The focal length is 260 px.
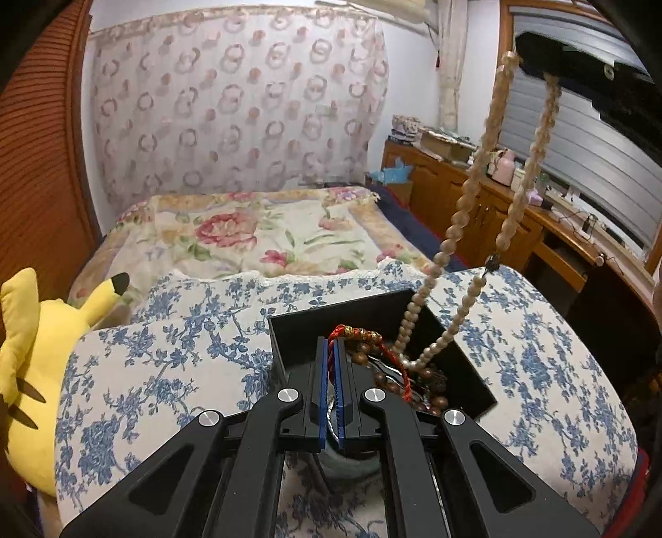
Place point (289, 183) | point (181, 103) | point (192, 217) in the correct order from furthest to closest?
1. point (289, 183)
2. point (181, 103)
3. point (192, 217)

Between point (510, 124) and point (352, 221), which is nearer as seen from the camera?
point (352, 221)

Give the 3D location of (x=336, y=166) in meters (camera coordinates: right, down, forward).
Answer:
(0.048, -0.950, 1.952)

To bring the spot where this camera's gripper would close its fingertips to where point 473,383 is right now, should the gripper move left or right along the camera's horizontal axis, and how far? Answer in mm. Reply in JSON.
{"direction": "right", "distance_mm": 106}

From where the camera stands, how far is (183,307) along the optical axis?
1.652 ft

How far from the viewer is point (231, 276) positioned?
0.652 meters

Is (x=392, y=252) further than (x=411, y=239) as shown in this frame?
No

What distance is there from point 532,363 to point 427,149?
1787 mm

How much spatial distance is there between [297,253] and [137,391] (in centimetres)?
71.5

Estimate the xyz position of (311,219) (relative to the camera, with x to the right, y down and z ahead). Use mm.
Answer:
(-80, -263, 1055)

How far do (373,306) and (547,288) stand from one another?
1.385m

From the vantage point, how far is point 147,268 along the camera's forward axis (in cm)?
65.7

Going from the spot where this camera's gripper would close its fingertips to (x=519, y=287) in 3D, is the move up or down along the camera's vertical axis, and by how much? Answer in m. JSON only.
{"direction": "up", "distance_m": 0.025}

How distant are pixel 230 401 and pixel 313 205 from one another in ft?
3.549

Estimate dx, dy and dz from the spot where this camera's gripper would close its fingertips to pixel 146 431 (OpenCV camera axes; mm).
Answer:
(-148, 86, 8)

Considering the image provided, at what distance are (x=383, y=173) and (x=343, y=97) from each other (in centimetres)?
70.3

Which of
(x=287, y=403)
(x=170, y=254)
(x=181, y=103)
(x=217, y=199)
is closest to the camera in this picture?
(x=287, y=403)

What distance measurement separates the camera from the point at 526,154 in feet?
3.991

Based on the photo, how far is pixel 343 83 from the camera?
1.509 meters

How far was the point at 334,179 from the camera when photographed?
6.639ft

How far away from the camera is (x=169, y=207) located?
0.976m

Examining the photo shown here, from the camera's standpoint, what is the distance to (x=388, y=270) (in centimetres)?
68.7

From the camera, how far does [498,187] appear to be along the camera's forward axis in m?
1.204

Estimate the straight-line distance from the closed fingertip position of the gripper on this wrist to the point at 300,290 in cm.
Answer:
54.2

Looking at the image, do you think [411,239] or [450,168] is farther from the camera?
[450,168]

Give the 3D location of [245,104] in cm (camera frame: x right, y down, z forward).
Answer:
(-60.1, -125.9, 141.0)

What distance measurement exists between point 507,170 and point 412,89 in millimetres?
1154
